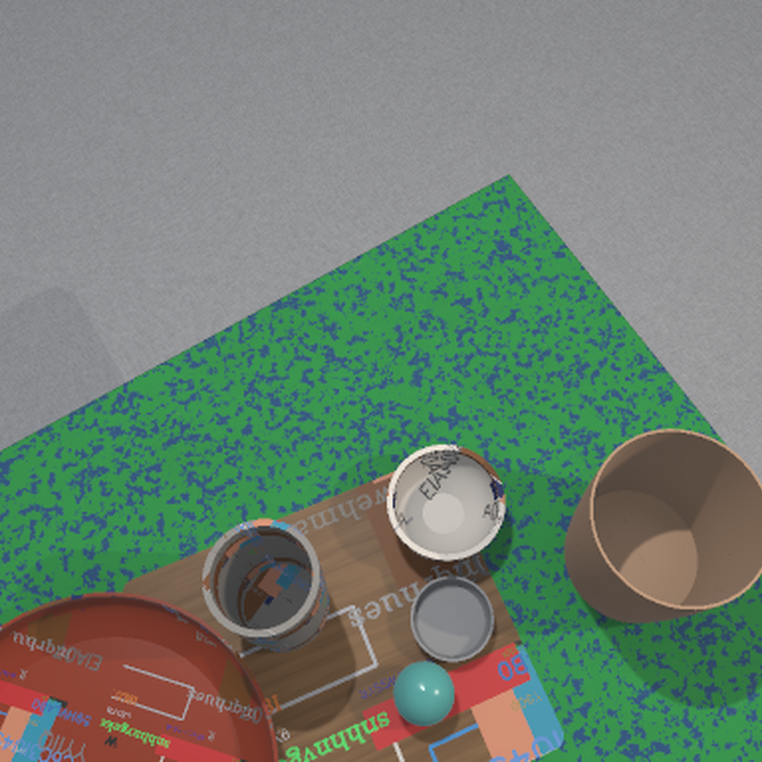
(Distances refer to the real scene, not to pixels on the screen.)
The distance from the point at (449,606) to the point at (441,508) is 7.4 centimetres.
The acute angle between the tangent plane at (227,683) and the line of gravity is 65°.
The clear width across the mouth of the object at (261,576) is 6.3 centimetres.
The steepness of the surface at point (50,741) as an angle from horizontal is 0°.
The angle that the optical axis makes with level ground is 68°.
